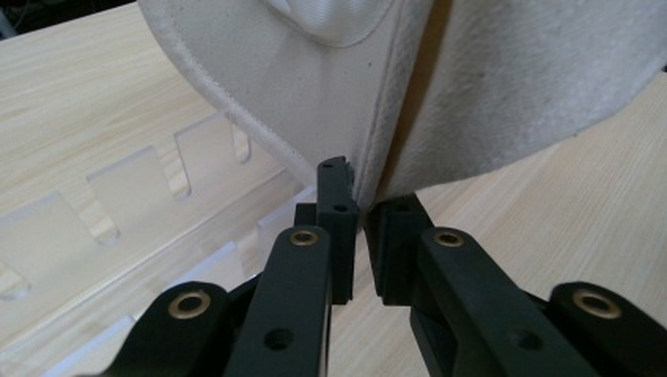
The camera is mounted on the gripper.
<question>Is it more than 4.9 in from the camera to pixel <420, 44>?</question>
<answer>no</answer>
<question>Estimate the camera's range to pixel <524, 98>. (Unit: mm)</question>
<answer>Roughly 74 mm from the viewpoint.</answer>
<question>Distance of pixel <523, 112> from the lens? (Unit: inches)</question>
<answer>Maybe 3.0 in.</answer>
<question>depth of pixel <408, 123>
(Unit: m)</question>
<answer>I'd say 0.078 m.</answer>
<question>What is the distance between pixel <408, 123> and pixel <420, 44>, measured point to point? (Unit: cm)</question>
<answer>1.7 cm or so.</answer>
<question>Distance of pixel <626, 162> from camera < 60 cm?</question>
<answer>yes</answer>
